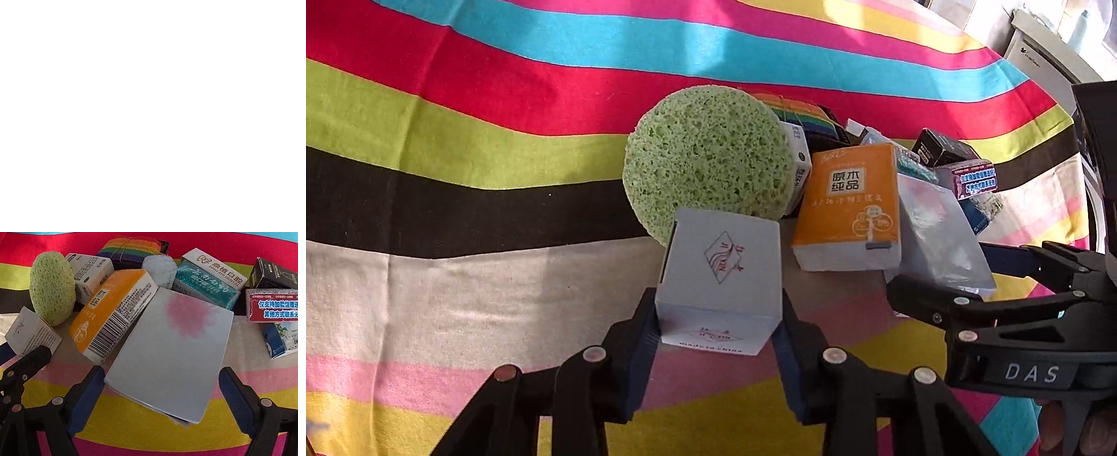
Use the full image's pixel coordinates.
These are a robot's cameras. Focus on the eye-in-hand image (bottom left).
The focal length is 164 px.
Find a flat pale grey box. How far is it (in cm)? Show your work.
Pixel: (175, 351)
Edge pixels: (131, 331), (218, 374)
Apparent size = √((218 - 131)² + (374 - 331)²) = 97 px
Physical size ≈ 6.3 cm
Depth = focal length × physical size / apparent size = 164 × 6.3 / 97 = 10.7 cm
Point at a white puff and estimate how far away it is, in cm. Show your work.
Pixel: (159, 269)
Edge pixels: (142, 264), (175, 275)
Apparent size = √((175 - 142)² + (275 - 264)²) = 35 px
Physical size ≈ 2.9 cm
Depth = focal length × physical size / apparent size = 164 × 2.9 / 35 = 13.6 cm
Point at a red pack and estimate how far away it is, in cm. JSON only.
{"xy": [277, 305], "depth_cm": 10.9}
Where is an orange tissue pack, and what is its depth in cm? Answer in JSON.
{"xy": [111, 309], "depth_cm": 10.2}
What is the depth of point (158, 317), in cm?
11.4
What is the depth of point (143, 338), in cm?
10.6
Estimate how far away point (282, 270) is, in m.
0.14
